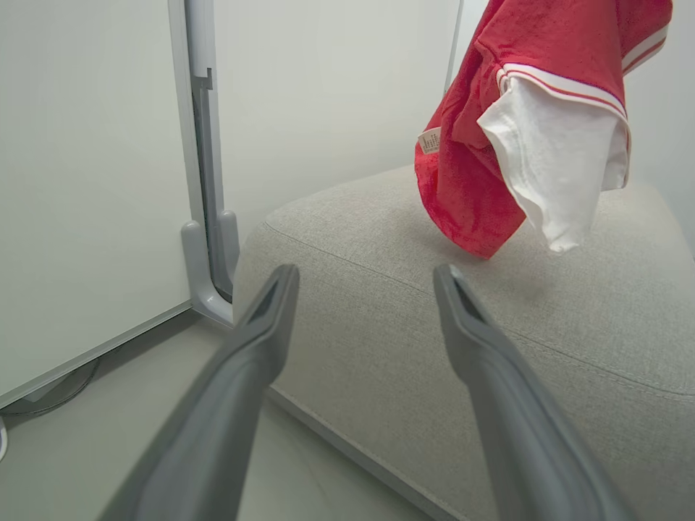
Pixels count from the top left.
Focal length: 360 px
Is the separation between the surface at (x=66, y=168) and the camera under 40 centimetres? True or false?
False

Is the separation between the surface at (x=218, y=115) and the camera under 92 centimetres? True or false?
True

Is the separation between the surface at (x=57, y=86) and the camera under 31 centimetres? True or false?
False

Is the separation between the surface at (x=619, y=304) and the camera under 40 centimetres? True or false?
True

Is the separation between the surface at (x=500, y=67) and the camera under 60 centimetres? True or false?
True

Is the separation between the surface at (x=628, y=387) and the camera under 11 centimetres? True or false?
False

